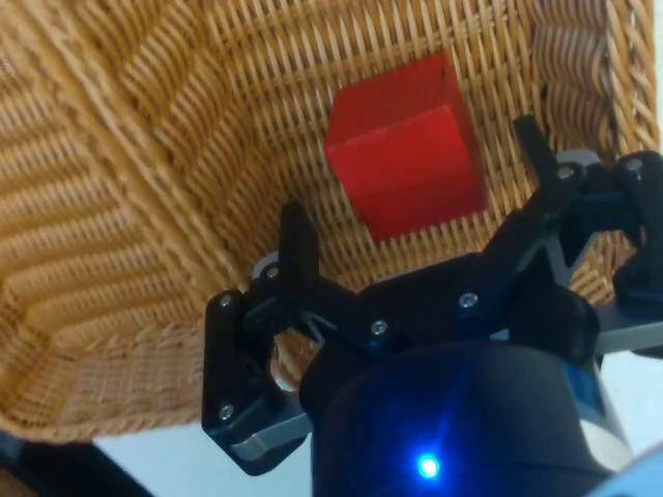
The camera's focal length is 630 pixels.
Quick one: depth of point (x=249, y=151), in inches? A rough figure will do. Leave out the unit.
12
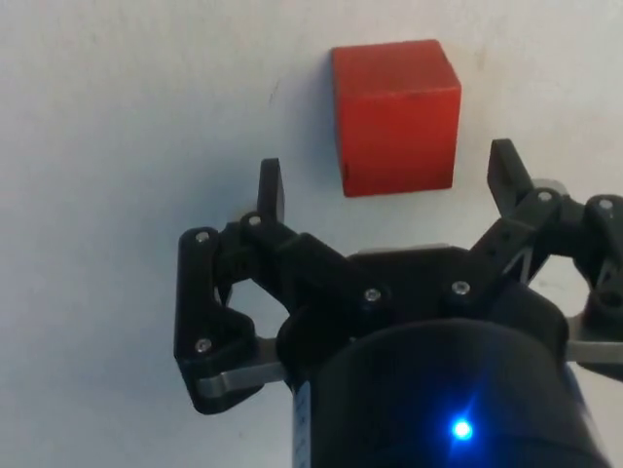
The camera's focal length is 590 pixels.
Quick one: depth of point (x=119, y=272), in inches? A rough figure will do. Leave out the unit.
14
